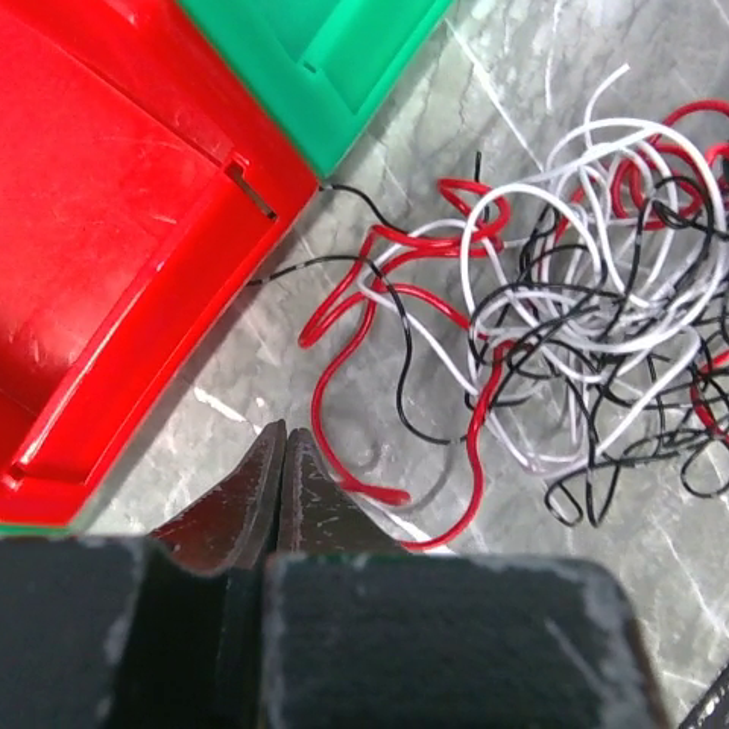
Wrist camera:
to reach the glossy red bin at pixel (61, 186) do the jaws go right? No
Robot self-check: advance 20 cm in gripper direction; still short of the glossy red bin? No
